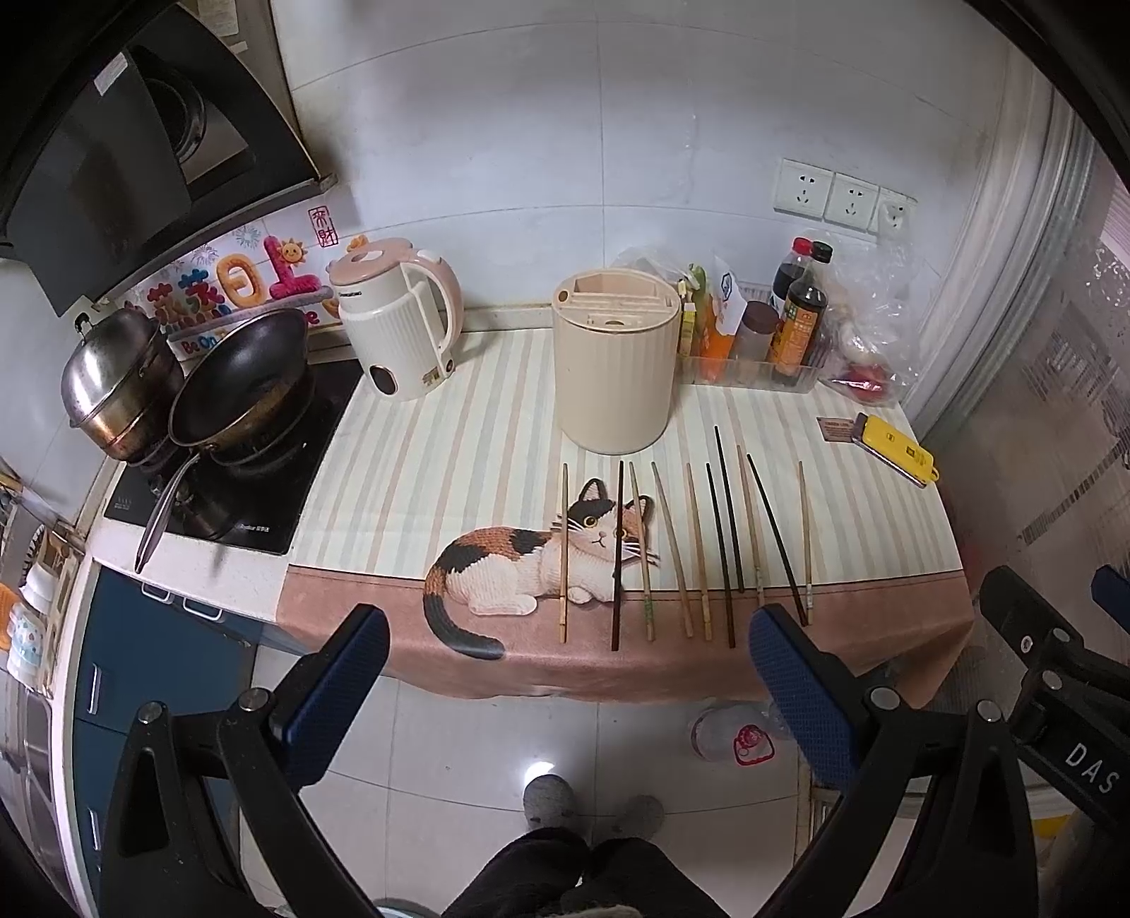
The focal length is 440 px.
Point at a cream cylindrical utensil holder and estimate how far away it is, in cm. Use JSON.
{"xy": [614, 317], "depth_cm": 43.5}
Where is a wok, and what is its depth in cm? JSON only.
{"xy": [229, 400], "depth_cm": 61.3}
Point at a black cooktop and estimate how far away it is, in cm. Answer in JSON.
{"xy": [245, 505], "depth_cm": 56.4}
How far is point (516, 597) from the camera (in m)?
0.483
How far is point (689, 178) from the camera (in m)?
0.506
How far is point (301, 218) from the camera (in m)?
0.543
